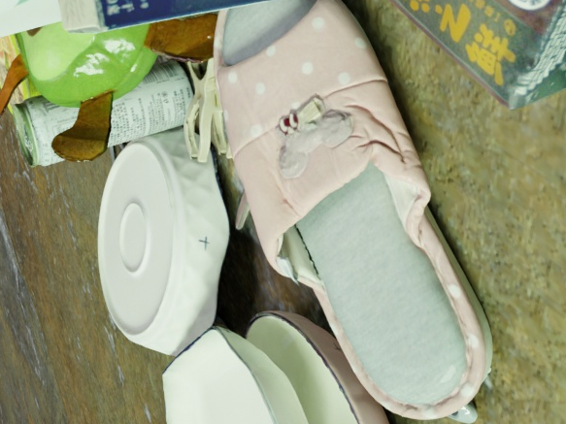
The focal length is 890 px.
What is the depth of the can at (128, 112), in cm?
75.4
